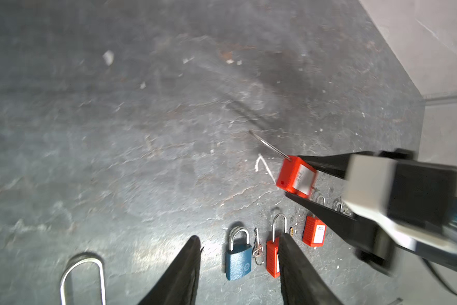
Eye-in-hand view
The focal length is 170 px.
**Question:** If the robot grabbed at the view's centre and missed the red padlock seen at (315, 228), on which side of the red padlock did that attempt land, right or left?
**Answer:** left

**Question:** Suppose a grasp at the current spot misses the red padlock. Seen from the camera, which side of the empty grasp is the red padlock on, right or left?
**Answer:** right

